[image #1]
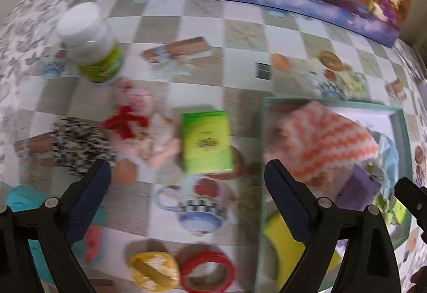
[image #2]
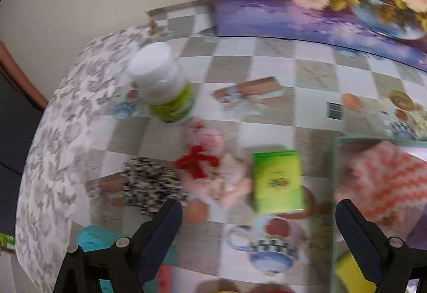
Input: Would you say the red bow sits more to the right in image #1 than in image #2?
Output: No.
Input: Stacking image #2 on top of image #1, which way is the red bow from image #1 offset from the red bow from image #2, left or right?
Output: Left.
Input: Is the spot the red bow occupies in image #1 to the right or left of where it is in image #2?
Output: Left.
